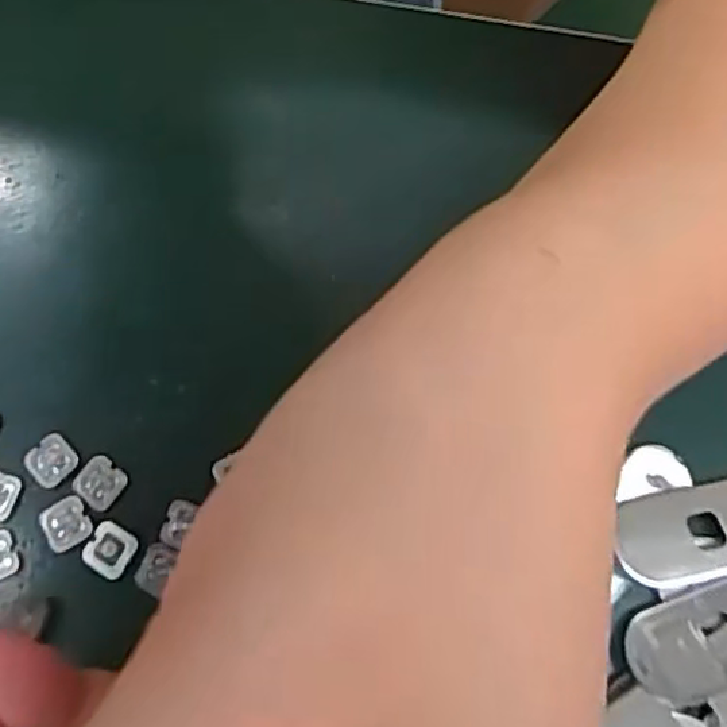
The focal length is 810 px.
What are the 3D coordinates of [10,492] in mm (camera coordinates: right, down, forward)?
(-82, 30, 183)

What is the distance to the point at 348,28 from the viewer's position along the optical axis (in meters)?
0.248

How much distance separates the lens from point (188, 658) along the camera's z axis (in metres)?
0.098

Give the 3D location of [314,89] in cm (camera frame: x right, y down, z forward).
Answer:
(-1.6, -8.9, 25.3)

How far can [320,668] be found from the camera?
0.094m

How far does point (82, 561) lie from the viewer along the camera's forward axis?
184mm

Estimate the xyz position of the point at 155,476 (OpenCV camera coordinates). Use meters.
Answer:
(-0.049, 0.026, 0.191)

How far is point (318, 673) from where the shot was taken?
3.69 inches

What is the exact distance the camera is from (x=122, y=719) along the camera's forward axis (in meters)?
0.101

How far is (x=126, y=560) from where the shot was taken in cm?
18.5

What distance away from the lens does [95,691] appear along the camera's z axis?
131 millimetres

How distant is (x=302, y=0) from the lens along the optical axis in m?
0.248
